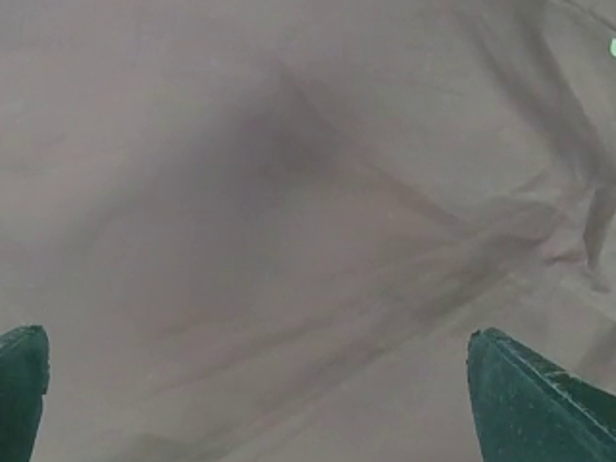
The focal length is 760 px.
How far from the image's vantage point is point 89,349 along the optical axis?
1.018ft

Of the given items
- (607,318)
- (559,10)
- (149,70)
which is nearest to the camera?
(149,70)

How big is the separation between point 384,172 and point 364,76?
4.0 cm

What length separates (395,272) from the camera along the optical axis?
32.5 centimetres

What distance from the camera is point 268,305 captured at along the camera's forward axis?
1.046 feet

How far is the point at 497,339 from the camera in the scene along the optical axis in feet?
0.448

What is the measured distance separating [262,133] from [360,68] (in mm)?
48

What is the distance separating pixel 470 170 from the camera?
1.058 ft

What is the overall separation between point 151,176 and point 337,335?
0.104 m

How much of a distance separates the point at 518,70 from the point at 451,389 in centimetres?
14.1

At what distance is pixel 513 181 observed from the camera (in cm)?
32.6

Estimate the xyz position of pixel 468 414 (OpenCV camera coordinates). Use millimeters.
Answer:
(72, 83, 339)

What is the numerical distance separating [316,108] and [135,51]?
0.248ft

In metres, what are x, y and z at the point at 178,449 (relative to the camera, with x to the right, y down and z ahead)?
(-0.056, 0.095, 0.322)

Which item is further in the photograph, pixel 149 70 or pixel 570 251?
pixel 570 251

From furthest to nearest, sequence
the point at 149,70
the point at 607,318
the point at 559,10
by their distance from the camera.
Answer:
the point at 607,318 > the point at 559,10 > the point at 149,70

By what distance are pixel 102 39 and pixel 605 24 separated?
0.682ft

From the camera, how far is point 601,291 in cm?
33.8

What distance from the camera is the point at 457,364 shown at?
33.5 cm

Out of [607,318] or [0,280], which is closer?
[0,280]

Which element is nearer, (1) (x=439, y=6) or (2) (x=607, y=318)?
(1) (x=439, y=6)

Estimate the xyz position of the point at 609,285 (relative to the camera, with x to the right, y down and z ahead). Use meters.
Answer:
(0.134, 0.024, 0.338)

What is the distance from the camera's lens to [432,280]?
1.074 feet
